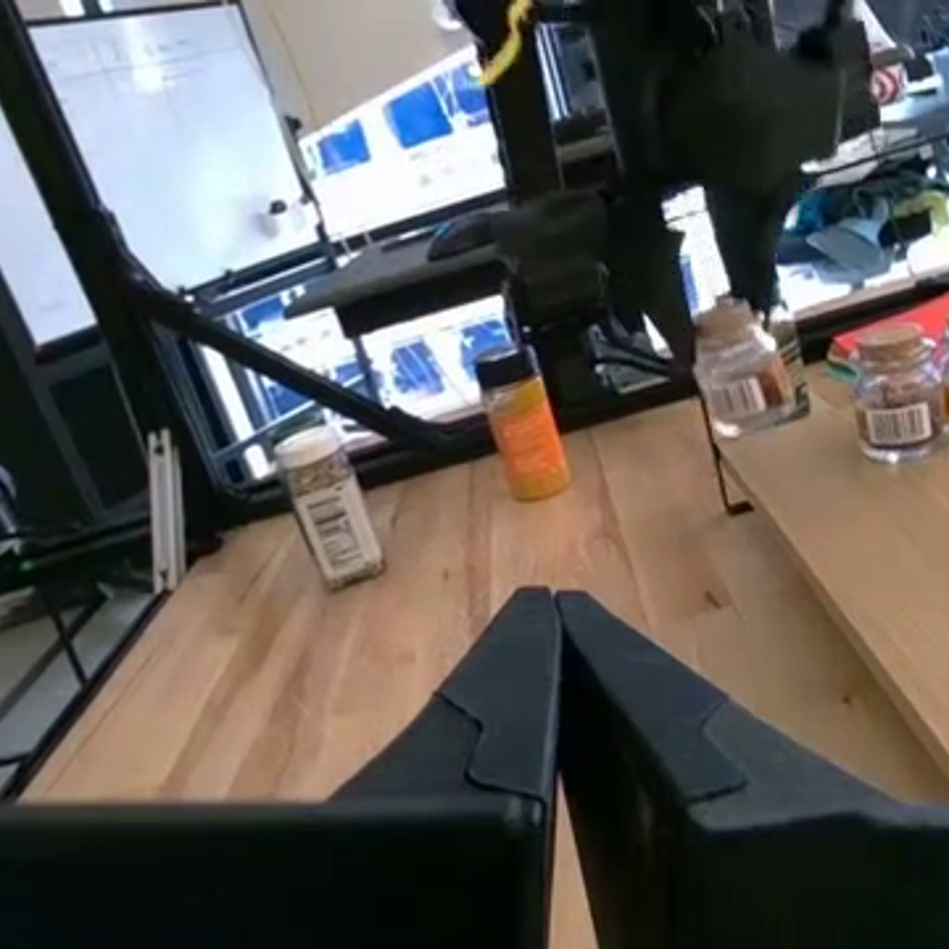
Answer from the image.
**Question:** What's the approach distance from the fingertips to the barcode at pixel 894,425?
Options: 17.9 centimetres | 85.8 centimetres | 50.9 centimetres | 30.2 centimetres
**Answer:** 30.2 centimetres

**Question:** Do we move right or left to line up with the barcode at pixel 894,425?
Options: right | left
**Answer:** right

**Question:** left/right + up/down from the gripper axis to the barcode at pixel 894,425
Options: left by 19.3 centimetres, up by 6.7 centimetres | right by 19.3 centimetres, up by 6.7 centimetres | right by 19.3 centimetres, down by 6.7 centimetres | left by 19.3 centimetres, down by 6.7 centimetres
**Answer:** right by 19.3 centimetres, down by 6.7 centimetres

